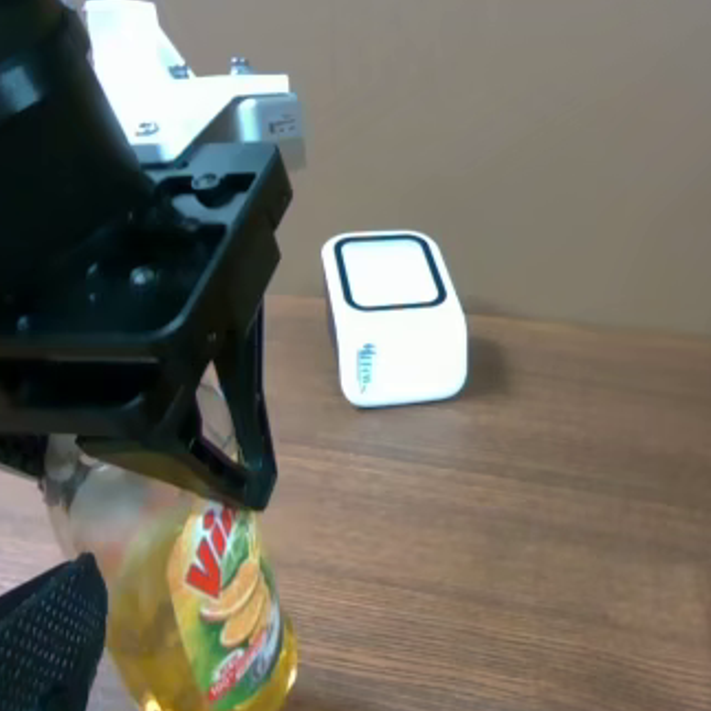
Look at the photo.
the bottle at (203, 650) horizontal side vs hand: Left
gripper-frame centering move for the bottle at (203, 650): Left by 0.07 m / down by 0.10 m
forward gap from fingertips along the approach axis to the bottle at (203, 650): 0.08 m
